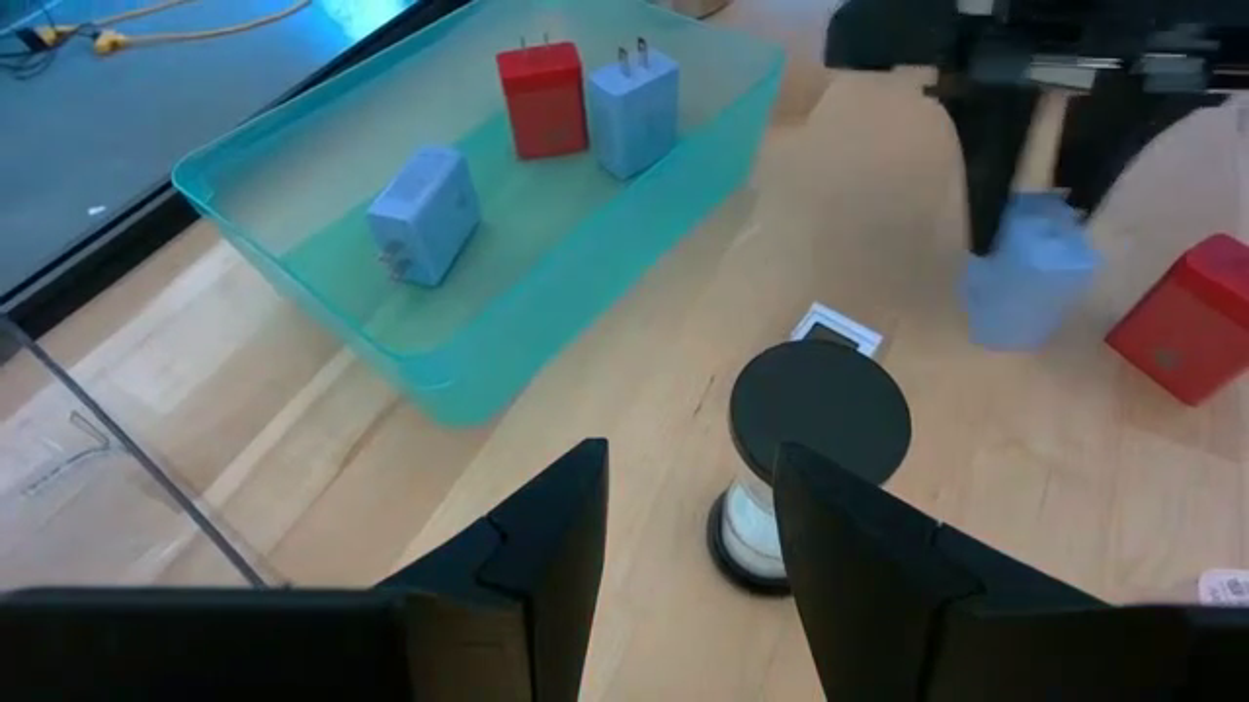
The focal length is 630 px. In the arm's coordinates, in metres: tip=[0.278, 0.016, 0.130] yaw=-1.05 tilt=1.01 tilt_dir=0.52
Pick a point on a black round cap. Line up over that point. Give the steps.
Black round cap: at (820, 422)
Where the gripper would land: (659, 660)
Error right in the picture ~ 0.039 m
Error up in the picture ~ 0.034 m
Picture right, in the arm's axes = (cos(yaw), sin(yaw)) = (cos(-1.05), sin(-1.05)) = (0.498, -0.867)
Picture up, in the arm's axes = (-sin(yaw), cos(yaw)) = (0.867, 0.498)
Move = error right * picture right + error up * picture up = 0.039 * (0.498, -0.867) + 0.034 * (0.867, 0.498) = (0.049, -0.017) m
Goal = tip + move = (0.278, 0.016) + (0.049, -0.017) = (0.327, -0.001) m
Length of the move = sqrt(0.049**2 + (-0.017)**2) = 0.052 m
Already lined up (within 0.02 m)? 0.052 >= 0.02, so no
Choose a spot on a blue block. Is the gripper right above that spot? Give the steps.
Blue block: at (1025, 283)
Where the gripper would land: (659, 660)
Error right in the picture ~ 0.156 m
Error up in the picture ~ 0.135 m
Picture right, in the arm's axes = (cos(yaw), sin(yaw)) = (cos(-1.05), sin(-1.05)) = (0.498, -0.867)
Picture up, in the arm's axes = (-sin(yaw), cos(yaw)) = (0.867, 0.498)
Move = error right * picture right + error up * picture up = 0.156 * (0.498, -0.867) + 0.135 * (0.867, 0.498) = (0.195, -0.068) m
Goal = tip + move = (0.278, 0.016) + (0.195, -0.068) = (0.473, -0.052) m
Length of the move = sqrt(0.195**2 + (-0.068)**2) = 0.207 m
Lined up (within 0.02 m)? 0.207 >= 0.02, so no
